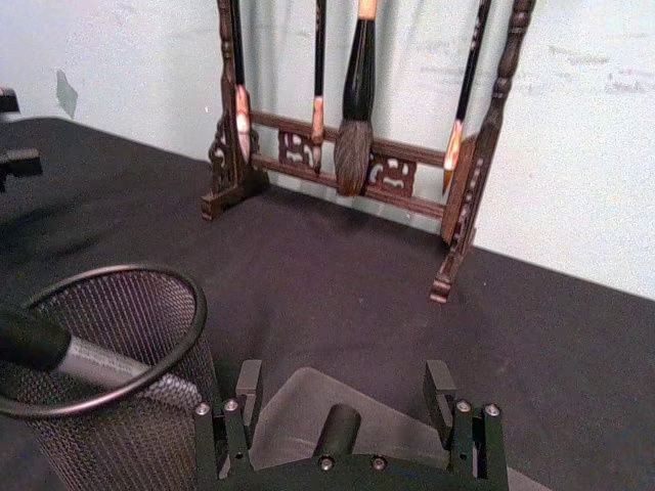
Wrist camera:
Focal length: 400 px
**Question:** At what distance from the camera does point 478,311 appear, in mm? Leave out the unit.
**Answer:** 322

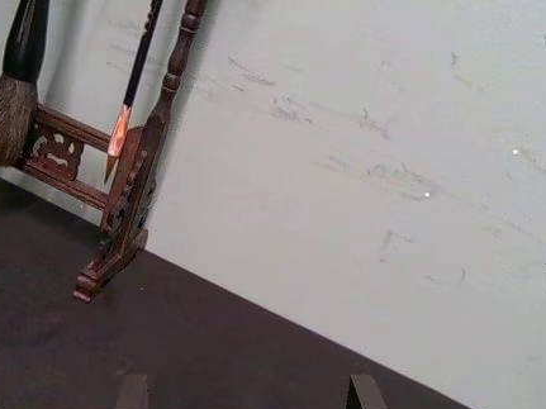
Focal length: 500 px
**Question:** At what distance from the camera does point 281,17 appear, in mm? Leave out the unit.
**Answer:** 364

